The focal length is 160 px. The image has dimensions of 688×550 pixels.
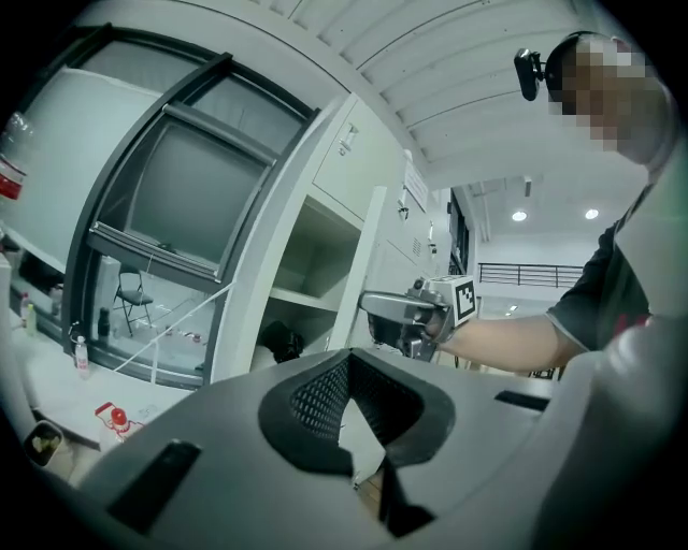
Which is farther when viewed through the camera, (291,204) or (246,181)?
(246,181)

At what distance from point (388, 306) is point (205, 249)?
40.03 inches

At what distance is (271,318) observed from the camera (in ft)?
2.174

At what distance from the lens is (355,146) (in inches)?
16.08

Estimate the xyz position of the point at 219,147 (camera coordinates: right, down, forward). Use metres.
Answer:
(-0.773, -0.772, 0.706)

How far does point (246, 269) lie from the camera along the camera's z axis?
0.402 meters

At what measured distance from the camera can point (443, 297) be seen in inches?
8.76

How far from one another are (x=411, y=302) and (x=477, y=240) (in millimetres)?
6986

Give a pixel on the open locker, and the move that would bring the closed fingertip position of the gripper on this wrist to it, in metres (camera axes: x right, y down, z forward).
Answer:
(307,279), offset (-0.184, -0.016, 0.651)

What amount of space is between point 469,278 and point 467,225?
6431 millimetres

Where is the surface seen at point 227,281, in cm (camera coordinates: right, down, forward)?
(-63.9, 5.4, 77.2)

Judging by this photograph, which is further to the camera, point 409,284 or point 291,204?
point 409,284

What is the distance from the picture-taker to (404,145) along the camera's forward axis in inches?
50.28

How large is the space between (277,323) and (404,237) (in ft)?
1.911

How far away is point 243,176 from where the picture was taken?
0.825m

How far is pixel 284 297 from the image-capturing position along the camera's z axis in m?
0.339

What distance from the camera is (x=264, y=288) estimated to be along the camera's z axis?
28.0cm
